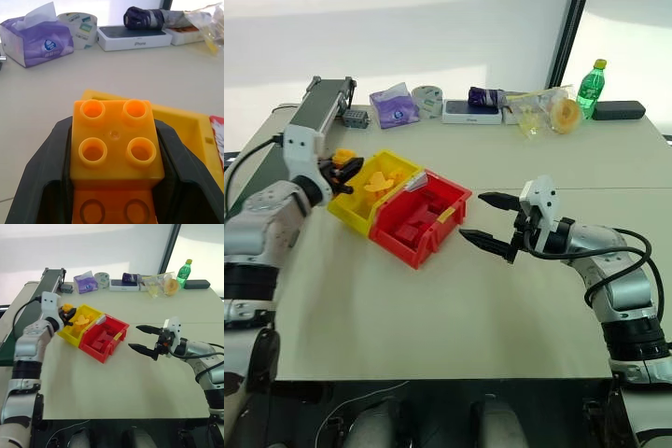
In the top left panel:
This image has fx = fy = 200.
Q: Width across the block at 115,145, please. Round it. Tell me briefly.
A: About 3cm.
